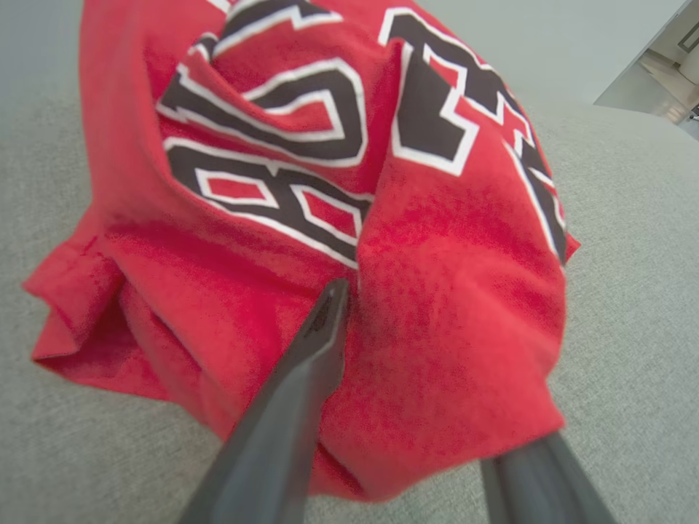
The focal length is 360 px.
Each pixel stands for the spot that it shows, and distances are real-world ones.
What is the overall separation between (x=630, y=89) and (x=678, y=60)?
1914mm

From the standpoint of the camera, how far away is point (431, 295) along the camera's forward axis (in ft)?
0.238

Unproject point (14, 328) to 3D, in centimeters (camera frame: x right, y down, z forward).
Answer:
(-12.6, 2.5, 14.1)

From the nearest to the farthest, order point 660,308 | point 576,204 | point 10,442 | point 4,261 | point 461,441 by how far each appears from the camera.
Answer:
1. point 461,441
2. point 10,442
3. point 4,261
4. point 660,308
5. point 576,204

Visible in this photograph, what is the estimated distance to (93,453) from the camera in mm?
120

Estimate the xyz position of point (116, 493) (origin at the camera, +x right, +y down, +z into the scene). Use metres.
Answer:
(-0.073, 0.072, 0.115)

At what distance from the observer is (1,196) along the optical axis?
0.170 meters

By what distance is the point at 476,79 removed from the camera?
0.102 metres

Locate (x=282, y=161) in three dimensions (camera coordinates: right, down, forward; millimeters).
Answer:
(-18, -27, 97)

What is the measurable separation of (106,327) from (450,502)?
13.6 centimetres

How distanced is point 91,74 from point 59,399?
107 mm

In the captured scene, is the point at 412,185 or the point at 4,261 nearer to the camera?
the point at 412,185

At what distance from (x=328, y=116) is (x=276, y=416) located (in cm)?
6.8

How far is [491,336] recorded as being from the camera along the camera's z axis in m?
0.065

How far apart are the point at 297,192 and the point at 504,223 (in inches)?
2.12

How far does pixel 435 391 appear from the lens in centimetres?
6.9

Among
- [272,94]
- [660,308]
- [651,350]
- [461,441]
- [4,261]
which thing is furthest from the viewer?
[660,308]

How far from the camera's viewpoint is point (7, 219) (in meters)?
0.164

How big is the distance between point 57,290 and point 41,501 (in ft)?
0.224

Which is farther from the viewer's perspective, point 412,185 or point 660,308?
point 660,308

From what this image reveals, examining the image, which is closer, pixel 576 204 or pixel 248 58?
pixel 248 58

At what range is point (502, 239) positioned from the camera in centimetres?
7.7

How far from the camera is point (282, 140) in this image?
3.60 inches
